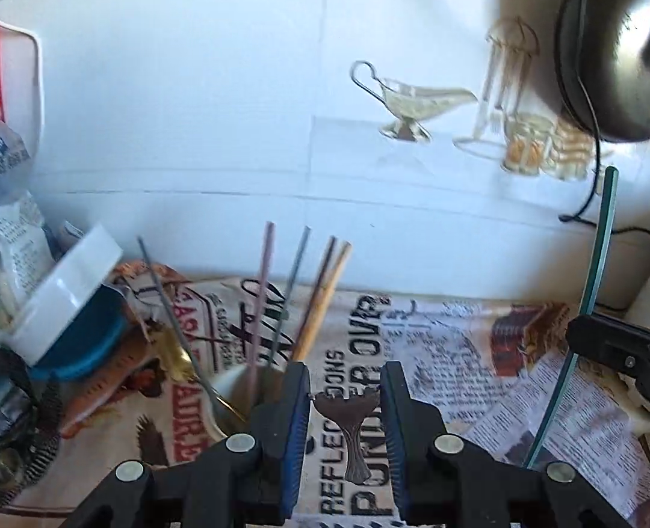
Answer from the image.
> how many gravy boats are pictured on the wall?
there's one gravy boat pictured on the wall.
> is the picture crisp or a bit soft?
it's a bit soft, with fine details looking slightly blurry.
> How far does the spot at pixel (483,35) lie from the point of view of this shot in cm? Round it.
29 cm
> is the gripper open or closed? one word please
open
> Which has the lower depth value, the cup @ (241,393) or the spot at pixel (523,413)?
the cup @ (241,393)
